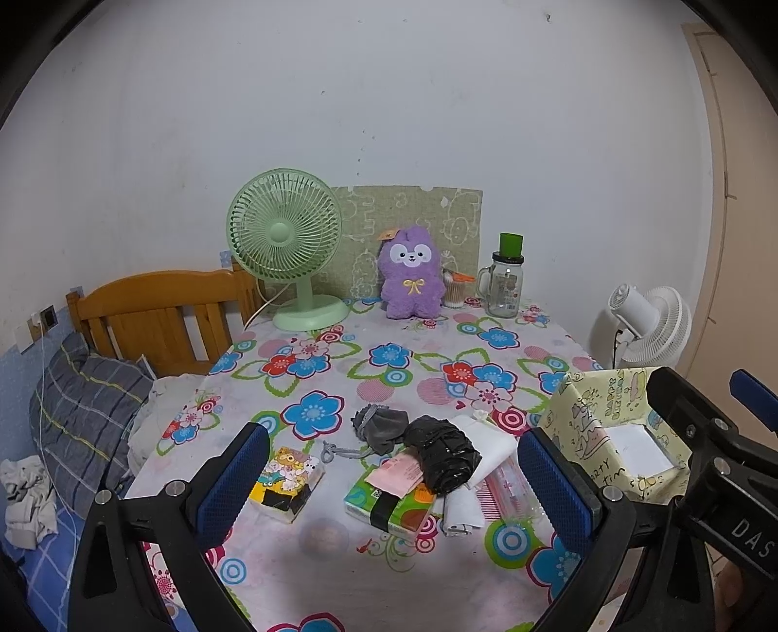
Splitting the image with a vertical line between the purple plush seen at column 409, row 259 and the white fan seen at column 644, row 314, is the purple plush seen at column 409, row 259 in the right or left part?
Answer:
Left
Suppose someone at the camera is told the green lid seen at column 511, row 242 is leftward of the white fan seen at column 644, row 314. Were they told the truth?
Answer:
Yes
